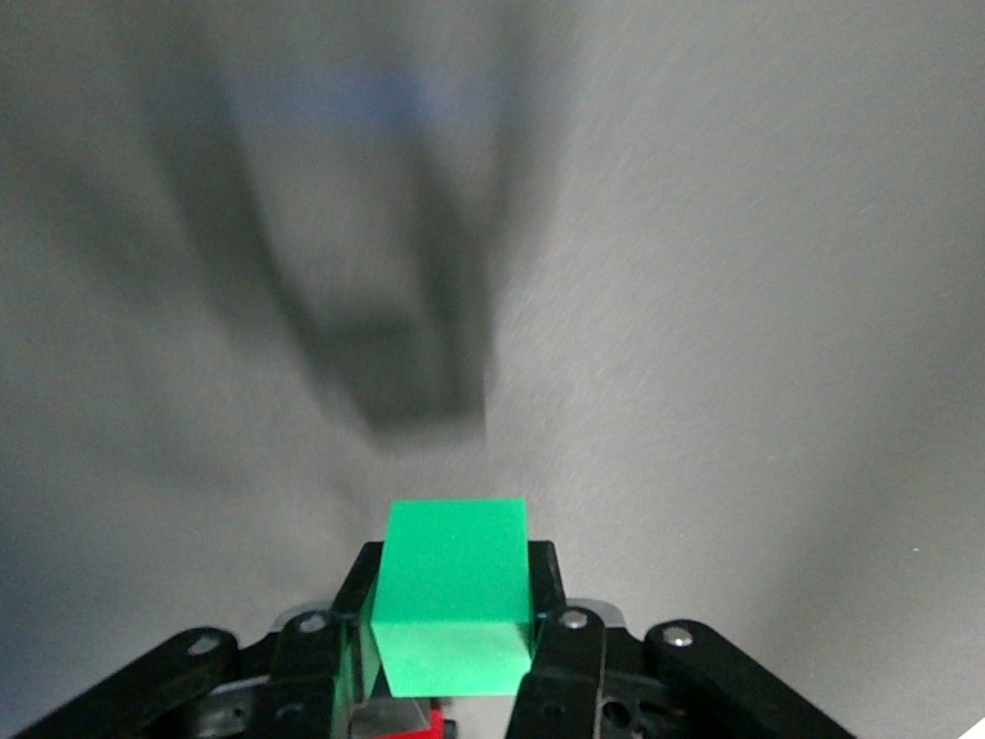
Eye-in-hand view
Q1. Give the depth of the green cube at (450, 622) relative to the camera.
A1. Somewhere near 12.6 centimeters.

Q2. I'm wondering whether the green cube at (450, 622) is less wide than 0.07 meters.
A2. yep

